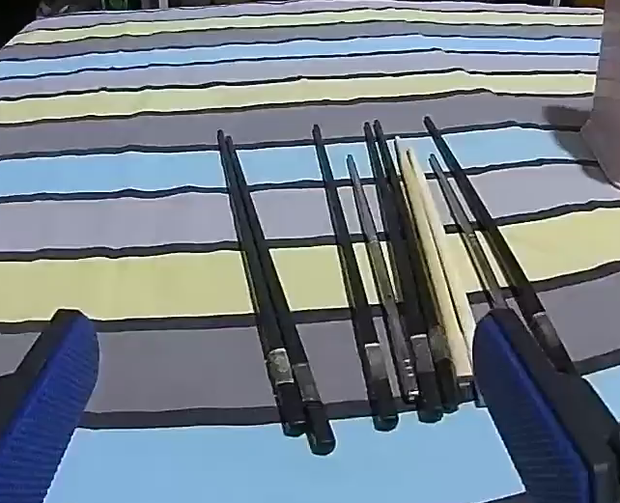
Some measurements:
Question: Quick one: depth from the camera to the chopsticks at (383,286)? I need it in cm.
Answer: 26.0

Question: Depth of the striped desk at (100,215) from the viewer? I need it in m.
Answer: 0.305

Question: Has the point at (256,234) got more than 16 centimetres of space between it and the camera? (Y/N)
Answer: Y

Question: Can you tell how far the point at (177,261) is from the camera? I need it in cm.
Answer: 27.7

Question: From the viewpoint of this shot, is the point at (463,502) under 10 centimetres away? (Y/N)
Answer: N

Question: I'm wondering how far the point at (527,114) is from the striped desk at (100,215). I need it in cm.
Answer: 30.1

